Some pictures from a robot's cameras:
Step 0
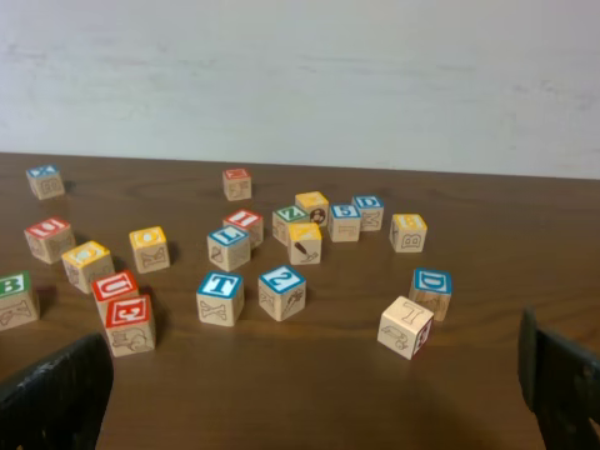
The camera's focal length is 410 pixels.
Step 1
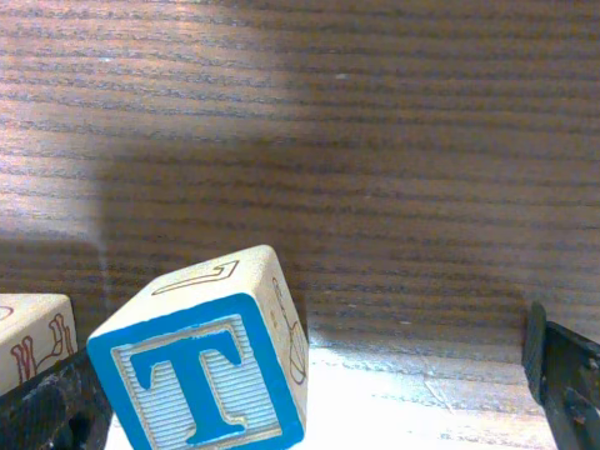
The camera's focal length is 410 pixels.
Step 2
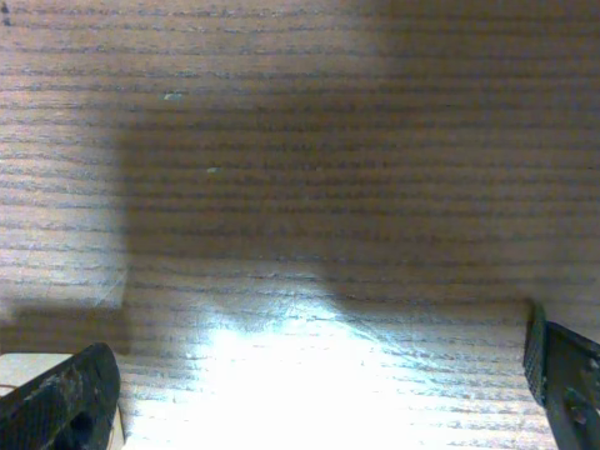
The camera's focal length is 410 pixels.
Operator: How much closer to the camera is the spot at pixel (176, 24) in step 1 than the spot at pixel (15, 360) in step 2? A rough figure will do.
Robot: 20 millimetres
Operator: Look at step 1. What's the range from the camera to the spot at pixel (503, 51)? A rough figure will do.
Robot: 84 millimetres
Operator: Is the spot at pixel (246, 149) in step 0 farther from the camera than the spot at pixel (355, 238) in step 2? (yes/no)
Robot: yes
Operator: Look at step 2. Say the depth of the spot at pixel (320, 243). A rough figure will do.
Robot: 94 millimetres
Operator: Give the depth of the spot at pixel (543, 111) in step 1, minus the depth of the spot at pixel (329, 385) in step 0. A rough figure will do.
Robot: -203 millimetres
